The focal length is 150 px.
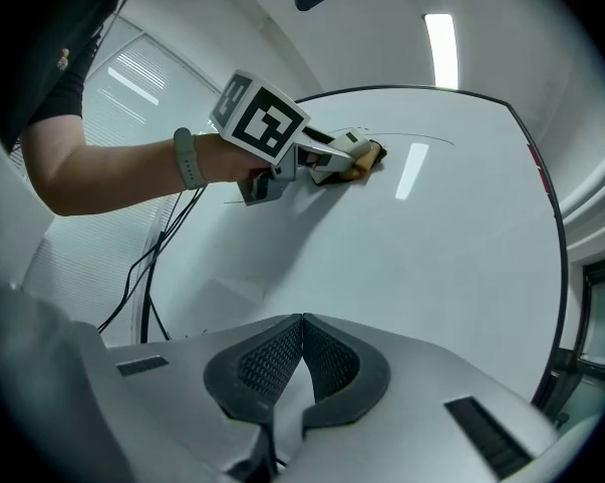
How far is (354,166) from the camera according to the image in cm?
22.4

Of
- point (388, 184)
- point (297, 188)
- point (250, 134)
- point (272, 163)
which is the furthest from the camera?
point (297, 188)

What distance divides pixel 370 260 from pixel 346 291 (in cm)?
5.4

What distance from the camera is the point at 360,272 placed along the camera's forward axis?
0.648 feet

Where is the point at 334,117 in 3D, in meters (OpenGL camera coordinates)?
(0.079, 0.315, -0.313)

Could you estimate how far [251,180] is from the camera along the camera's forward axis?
0.678 feet

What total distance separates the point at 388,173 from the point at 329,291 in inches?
8.29

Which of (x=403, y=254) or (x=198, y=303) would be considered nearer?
(x=403, y=254)

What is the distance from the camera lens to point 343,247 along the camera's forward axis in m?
0.218

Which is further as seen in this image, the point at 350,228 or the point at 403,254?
the point at 350,228

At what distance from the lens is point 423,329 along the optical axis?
0.464 ft

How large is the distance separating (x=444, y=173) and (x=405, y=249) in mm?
147

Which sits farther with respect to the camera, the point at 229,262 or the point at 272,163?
the point at 229,262

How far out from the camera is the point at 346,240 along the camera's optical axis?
0.218 metres

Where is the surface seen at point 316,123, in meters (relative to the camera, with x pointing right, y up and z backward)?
(0.035, 0.309, -0.333)

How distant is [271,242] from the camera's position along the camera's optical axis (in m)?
0.281

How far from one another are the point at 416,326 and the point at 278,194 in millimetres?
266

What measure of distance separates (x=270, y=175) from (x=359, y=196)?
142 mm

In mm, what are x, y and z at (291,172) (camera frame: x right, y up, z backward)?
(-15, 90, -186)

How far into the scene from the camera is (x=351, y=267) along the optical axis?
0.673ft

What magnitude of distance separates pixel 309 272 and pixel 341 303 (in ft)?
0.218

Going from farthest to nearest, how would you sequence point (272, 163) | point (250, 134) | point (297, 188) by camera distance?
point (297, 188) → point (272, 163) → point (250, 134)

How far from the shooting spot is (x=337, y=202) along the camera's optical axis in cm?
24.2
